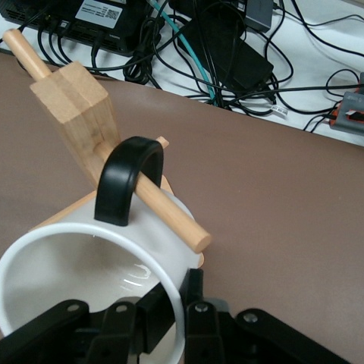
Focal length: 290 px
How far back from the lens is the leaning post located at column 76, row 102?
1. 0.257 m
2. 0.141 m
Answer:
2.
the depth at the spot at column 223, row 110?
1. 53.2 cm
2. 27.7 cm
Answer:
1.
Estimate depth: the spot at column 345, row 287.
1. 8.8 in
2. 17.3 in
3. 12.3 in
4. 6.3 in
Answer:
2.
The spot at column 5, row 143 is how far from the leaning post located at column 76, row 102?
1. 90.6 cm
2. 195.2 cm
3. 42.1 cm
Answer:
3.
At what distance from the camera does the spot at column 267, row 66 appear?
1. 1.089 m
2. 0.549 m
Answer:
2.
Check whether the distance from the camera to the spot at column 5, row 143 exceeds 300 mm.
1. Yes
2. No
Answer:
1.
